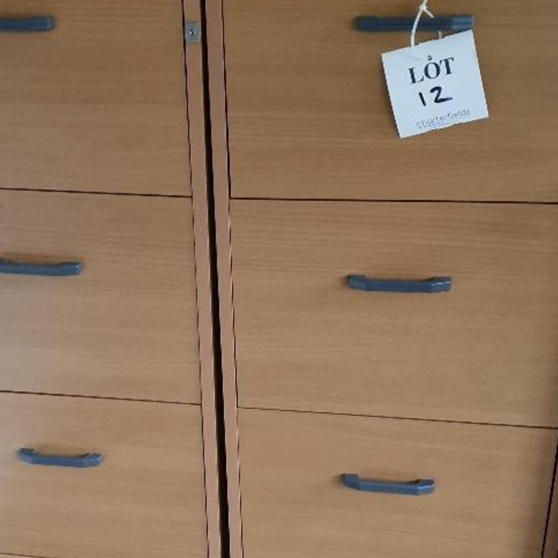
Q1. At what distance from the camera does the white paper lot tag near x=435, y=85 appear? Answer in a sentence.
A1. Relative to the camera, the white paper lot tag near x=435, y=85 sits at a depth of 1.4 metres.

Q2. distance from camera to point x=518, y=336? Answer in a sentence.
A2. The depth at point x=518, y=336 is 1.5 metres.

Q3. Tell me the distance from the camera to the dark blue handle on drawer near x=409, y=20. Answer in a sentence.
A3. Measured from the camera, the dark blue handle on drawer near x=409, y=20 is 1.4 metres away.

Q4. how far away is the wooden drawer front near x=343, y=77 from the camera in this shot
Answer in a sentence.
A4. The estimated depth of the wooden drawer front near x=343, y=77 from the camera is 1.4 metres.

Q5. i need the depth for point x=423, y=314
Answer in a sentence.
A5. Point x=423, y=314 has a depth from the camera of 1.5 metres.

